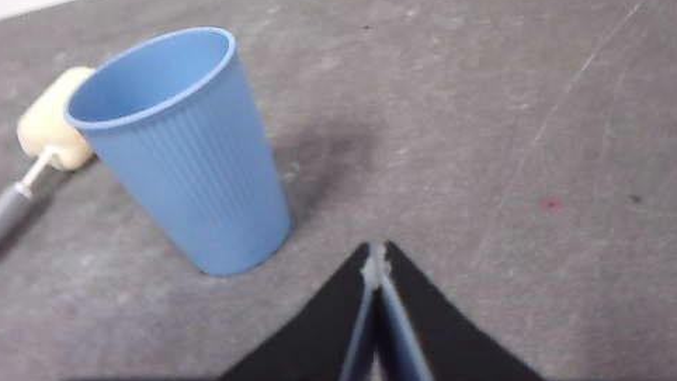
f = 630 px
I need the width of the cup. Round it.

around 0.07 meters

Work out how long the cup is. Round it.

around 0.12 meters

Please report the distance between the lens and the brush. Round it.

around 0.42 meters

